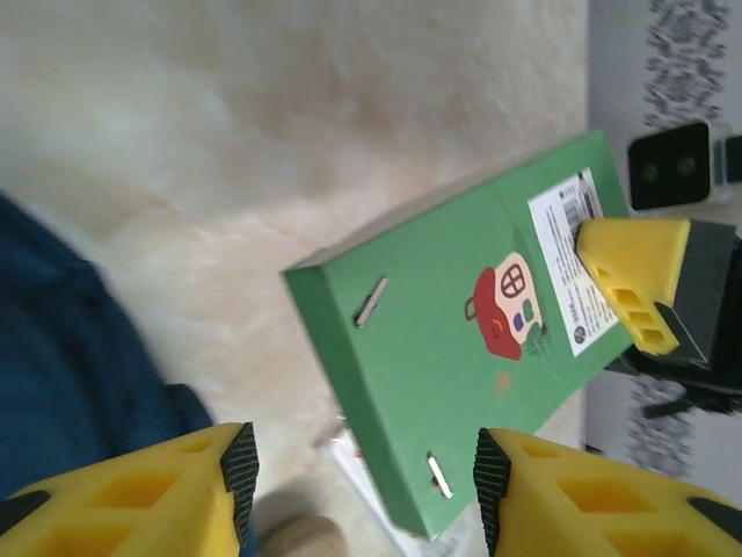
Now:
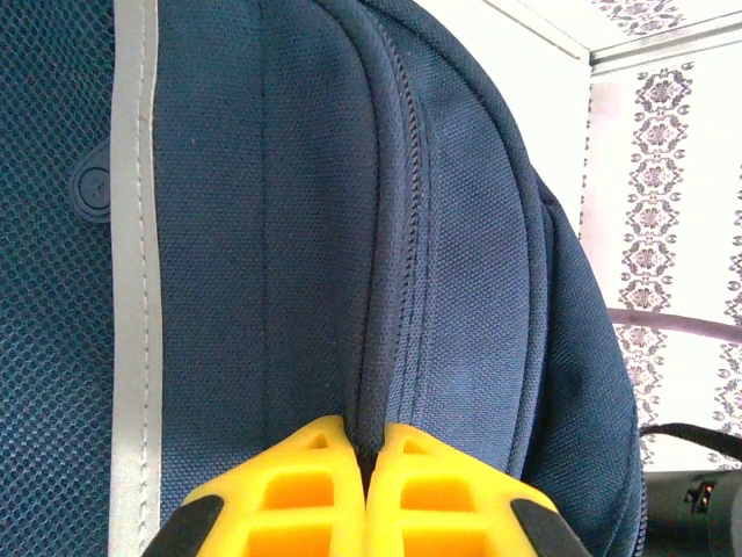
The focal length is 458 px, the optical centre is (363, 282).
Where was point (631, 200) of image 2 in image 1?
[652, 67]
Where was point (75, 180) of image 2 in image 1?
out of view
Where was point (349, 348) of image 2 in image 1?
moved
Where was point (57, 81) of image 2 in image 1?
out of view
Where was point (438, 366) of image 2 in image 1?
moved
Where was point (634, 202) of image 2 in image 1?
[657, 69]
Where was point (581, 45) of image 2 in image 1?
out of view
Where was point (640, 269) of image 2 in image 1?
hidden
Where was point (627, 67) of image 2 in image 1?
out of view
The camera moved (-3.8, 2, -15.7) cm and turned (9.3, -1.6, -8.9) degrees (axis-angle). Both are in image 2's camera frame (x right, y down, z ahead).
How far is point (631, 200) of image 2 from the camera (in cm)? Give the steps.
Same point in image 1: (652, 67)
Lens distortion: small
Without the rotation = (652, 67) rotated by (-9.3, 1.6, 8.9) degrees = (678, 194)
Parallax in x = 678 - 631 = 47 px
Pixels from centre = 678 - 363 = 315 px
Depth = (focal length · move right - pixels from centre · move ahead) / parallax = (458 · (-3.8) - 315 · (-15.7)) / 47 = (-1740.4 - (-4945.5)) / 47 = 3205.1 / 47 = 68.2 cm
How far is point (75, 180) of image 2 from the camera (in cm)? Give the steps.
Same point in image 1: out of view, so can't triangulate
Depth ≈ 10.2 cm
